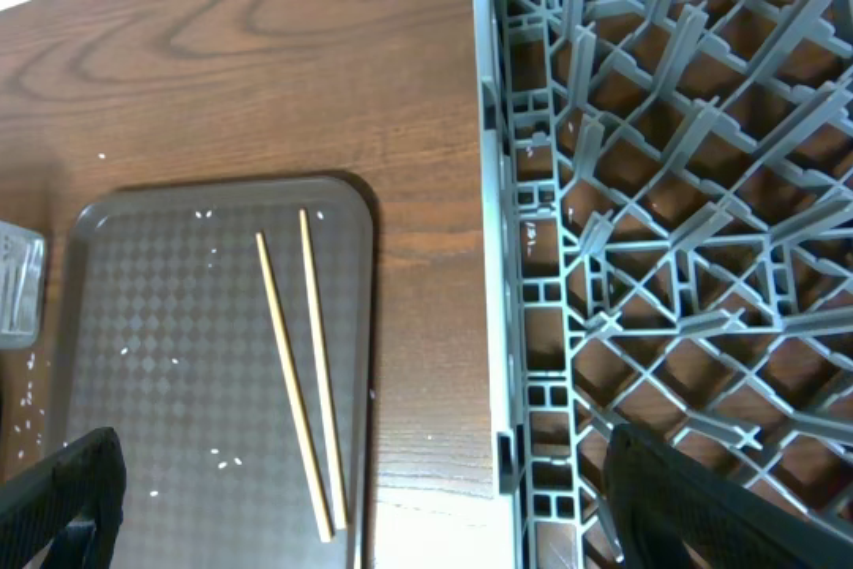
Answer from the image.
distance left right from fingers to the chopstick at (297, 403)? Report lengths in meters.
0.055 m to the left, more or less.

What advance is still needed to bring the fingertips level with the chopstick at (297, 403)? Report lengths in meters.
About 0.243 m.

